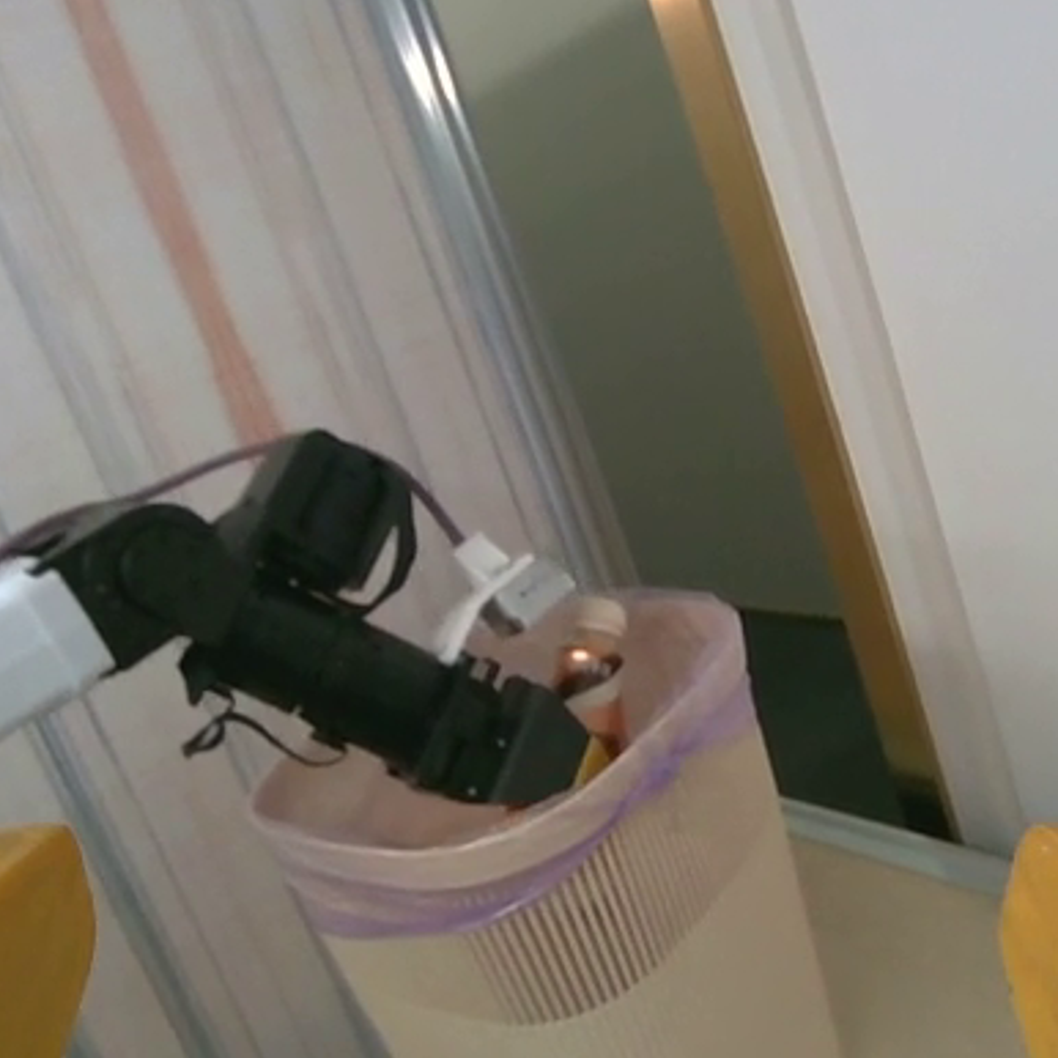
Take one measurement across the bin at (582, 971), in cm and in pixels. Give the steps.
Actual span ≈ 24.2 cm
Edges: (341, 965), (792, 857)
Apparent span = √((792 - 341)² + (965 - 857)²) = 464 px
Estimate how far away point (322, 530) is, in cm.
50.1
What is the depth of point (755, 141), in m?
0.779
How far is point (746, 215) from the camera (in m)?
0.812
